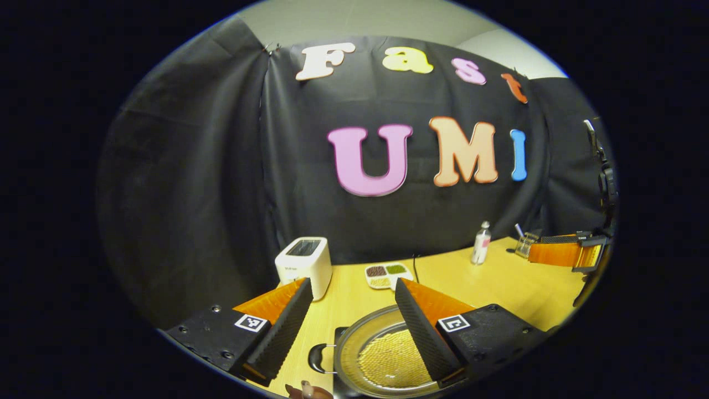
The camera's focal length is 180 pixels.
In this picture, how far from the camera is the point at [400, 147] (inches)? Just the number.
24.4
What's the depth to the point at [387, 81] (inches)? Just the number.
21.9
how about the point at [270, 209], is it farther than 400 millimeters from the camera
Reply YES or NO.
YES
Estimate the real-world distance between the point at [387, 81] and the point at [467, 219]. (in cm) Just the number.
74.6
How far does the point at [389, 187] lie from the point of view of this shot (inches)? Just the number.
26.2
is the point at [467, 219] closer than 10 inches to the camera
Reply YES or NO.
NO
